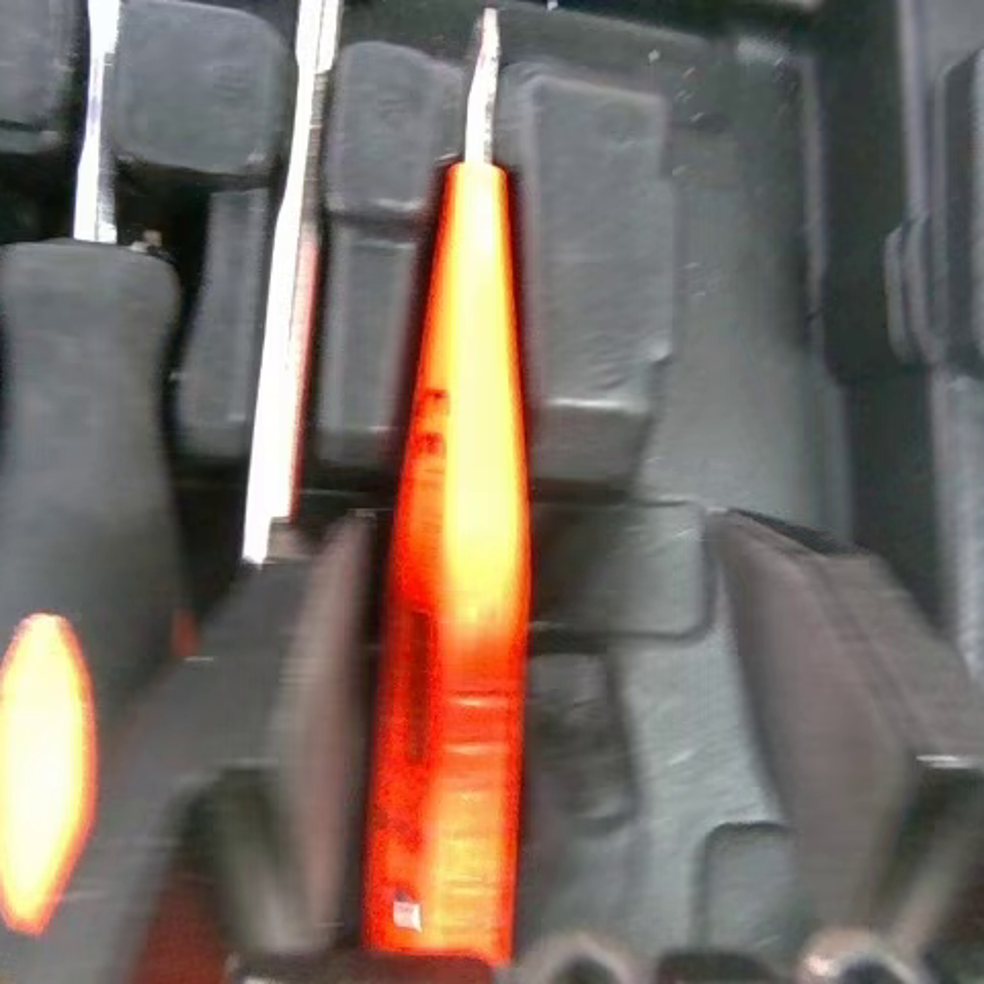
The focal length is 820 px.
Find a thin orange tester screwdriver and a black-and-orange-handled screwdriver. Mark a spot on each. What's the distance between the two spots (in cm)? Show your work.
Thin orange tester screwdriver: at (445, 777), depth ≈ 9.4 cm
Black-and-orange-handled screwdriver: at (68, 616), depth ≈ 7.9 cm
Offset across the image ≈ 4.2 cm
Depth offset = 9.4 - 7.9 = 1.5 cm
Straight-line distance = √(offset across the image² + depth offset²) = √(4.2² + 1.5²) = 4.5 cm
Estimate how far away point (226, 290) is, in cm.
9.0
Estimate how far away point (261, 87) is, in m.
0.089
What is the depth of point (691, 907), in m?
0.105
